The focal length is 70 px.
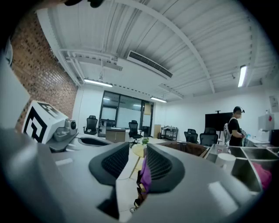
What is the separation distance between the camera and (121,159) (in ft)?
0.226

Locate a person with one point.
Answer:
[235, 126]

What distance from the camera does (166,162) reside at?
6.0cm

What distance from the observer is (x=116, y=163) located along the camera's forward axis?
0.198ft

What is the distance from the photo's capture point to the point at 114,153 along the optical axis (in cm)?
5.7

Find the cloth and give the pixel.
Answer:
(145, 176)
